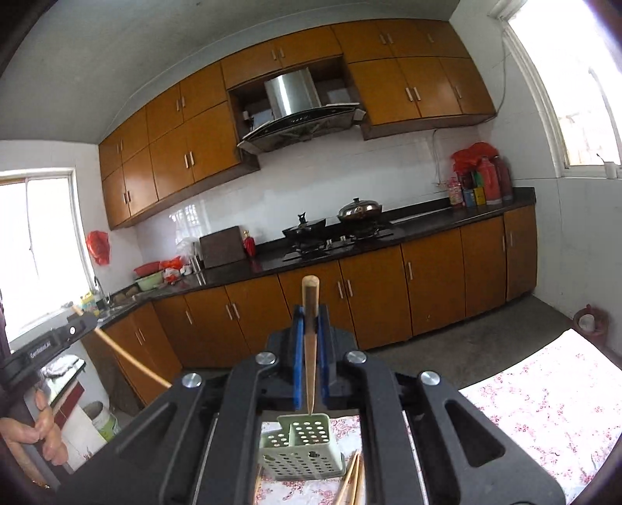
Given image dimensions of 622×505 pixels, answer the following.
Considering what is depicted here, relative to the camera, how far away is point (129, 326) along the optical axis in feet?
4.340

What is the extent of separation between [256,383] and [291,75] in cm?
189.4

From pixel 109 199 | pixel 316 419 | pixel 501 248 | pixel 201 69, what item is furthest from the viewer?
pixel 109 199

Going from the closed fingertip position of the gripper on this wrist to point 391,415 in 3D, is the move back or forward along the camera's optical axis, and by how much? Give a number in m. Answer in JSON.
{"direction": "back", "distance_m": 0.079}

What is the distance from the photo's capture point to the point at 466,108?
1246 mm

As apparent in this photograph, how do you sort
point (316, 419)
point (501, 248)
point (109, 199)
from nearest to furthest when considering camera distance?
1. point (316, 419)
2. point (501, 248)
3. point (109, 199)

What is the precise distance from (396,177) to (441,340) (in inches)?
50.62

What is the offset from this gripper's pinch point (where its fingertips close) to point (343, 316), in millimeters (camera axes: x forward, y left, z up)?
(1337, -207, -363)

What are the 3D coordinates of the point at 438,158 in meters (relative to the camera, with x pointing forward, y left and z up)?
(1.695, -1.086, 0.802)

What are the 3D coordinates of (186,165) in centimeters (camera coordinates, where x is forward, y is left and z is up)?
(156.4, 94.4, 67.1)

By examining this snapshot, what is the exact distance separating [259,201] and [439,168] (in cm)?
156.1

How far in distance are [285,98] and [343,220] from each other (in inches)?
38.51

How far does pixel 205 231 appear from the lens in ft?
6.754

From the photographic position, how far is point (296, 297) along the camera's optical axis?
1.467 m

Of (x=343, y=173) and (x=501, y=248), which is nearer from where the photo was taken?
(x=501, y=248)

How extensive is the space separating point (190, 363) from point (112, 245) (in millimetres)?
1409

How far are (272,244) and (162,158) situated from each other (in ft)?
3.965

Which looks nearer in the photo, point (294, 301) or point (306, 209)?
point (294, 301)

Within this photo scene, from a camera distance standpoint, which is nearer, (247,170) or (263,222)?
(247,170)

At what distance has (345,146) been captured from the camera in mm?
1777

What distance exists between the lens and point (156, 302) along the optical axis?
5.306ft

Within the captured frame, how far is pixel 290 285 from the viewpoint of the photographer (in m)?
1.454

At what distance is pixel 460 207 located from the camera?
1617mm

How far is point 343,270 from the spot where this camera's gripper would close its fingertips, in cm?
128.6

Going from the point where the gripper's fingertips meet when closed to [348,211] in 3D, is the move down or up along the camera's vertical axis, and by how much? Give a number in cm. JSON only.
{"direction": "up", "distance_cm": 31.6}

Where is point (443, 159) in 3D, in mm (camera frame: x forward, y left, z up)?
(1690, -1132, 799)

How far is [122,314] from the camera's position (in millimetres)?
1295
